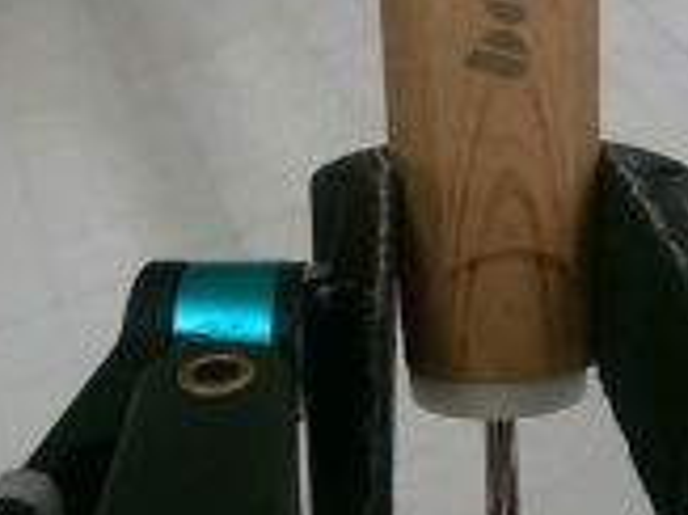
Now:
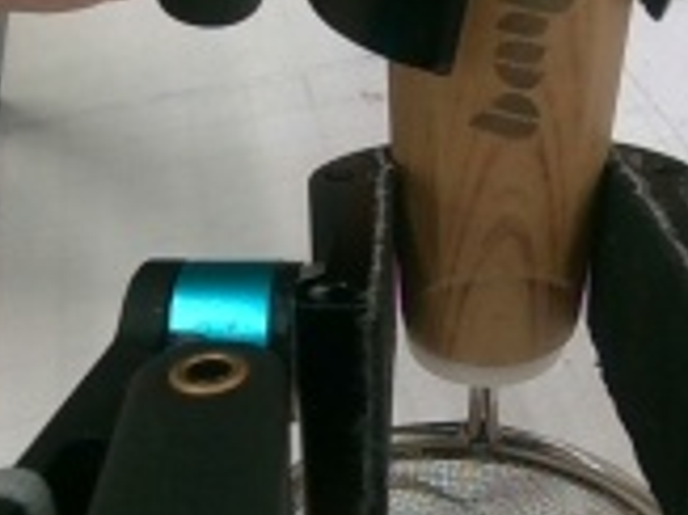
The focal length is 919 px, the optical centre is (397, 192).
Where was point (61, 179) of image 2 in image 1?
out of view
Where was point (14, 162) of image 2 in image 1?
out of view
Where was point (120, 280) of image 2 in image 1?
out of view
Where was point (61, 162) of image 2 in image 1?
out of view
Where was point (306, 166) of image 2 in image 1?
out of view
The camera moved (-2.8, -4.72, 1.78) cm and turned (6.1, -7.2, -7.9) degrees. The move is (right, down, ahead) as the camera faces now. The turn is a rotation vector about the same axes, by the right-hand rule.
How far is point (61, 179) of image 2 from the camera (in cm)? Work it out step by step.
In image 1: out of view, so can't triangulate
Depth ≈ 33.7 cm
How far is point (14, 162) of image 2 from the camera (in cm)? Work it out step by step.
In image 1: out of view, so can't triangulate
Depth ≈ 34.4 cm
